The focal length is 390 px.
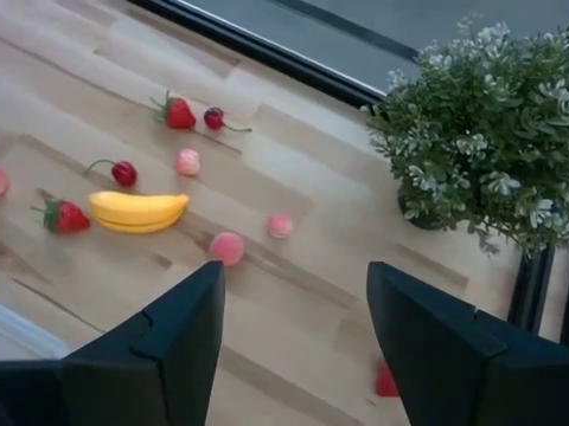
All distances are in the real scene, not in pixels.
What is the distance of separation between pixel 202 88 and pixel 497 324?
0.451 meters

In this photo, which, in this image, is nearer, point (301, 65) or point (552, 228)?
point (552, 228)

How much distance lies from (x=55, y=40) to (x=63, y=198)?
0.223m

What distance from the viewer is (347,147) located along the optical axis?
0.457 m

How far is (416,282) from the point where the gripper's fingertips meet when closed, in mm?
30

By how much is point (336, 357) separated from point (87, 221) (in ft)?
0.900

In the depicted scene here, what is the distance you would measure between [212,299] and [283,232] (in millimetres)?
306

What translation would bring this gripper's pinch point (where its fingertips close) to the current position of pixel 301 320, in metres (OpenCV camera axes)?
(0.010, 0.084, 0.262)

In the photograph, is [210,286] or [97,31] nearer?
[210,286]

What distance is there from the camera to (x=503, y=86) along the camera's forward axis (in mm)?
248

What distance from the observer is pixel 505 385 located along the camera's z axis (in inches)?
2.28

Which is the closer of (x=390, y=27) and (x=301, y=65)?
(x=301, y=65)

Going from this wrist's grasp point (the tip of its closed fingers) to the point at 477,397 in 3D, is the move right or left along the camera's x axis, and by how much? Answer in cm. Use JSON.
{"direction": "right", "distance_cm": 2.5}

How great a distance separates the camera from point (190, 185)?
412mm

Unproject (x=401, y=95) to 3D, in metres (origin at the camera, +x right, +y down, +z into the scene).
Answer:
(0.096, -0.098, 0.324)

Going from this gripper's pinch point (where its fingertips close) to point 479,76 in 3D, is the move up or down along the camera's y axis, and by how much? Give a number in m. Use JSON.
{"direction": "up", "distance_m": 0.110}

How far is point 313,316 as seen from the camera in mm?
374

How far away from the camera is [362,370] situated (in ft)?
1.182

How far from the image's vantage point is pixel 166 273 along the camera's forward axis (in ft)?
1.221

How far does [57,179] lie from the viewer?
39.6 cm

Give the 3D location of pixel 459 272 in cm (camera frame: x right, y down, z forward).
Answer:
(18.3, 6.3, 41.2)

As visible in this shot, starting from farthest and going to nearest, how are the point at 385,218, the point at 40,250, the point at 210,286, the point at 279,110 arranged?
1. the point at 279,110
2. the point at 385,218
3. the point at 40,250
4. the point at 210,286

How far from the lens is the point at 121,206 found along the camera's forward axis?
363mm

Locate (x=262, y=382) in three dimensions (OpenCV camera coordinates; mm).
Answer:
(-20, 152, 345)

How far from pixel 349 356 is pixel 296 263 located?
0.101 m

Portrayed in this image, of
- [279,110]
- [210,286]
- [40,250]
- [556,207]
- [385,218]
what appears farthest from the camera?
[279,110]

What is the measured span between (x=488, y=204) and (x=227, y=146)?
271 mm
